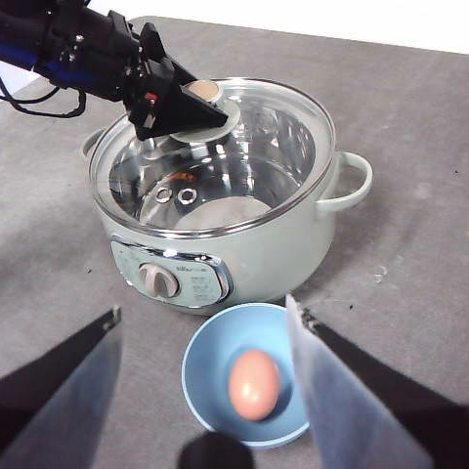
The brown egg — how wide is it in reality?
44 mm
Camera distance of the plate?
389 mm
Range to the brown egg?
362 mm
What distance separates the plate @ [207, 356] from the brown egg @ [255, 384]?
50 mm
